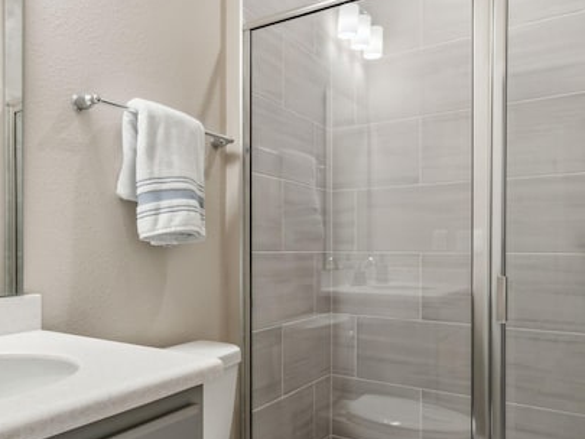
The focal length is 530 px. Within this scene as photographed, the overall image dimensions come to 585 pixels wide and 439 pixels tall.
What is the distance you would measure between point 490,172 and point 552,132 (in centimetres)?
23

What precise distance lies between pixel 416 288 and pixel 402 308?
0.10 meters

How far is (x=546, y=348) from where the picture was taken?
1.64 meters

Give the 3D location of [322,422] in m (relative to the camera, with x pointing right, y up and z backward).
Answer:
(0.11, -0.75, -1.93)

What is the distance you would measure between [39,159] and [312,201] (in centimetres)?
99

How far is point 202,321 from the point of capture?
171 cm

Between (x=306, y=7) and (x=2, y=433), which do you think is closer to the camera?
(x=2, y=433)

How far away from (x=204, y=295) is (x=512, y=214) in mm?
946

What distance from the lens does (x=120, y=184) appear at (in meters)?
1.34

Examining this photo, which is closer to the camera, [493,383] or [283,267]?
[493,383]

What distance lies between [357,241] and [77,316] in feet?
3.27

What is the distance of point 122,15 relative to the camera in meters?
1.41

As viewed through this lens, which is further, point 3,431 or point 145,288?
point 145,288

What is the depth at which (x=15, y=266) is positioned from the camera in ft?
3.57

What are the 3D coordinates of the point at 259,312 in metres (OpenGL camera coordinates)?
(-0.12, -0.33, -1.86)

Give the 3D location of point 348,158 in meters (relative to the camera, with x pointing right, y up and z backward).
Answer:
(0.19, 0.21, -1.90)

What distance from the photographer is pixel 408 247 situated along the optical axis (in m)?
1.80

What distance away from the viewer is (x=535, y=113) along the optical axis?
1.60 meters

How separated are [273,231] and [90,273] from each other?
2.46 ft

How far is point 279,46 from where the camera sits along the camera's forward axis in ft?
6.20

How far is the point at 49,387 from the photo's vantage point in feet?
2.13

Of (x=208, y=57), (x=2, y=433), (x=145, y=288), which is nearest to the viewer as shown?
(x=2, y=433)

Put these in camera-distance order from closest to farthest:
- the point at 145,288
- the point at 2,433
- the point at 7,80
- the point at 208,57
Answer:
the point at 2,433
the point at 7,80
the point at 145,288
the point at 208,57
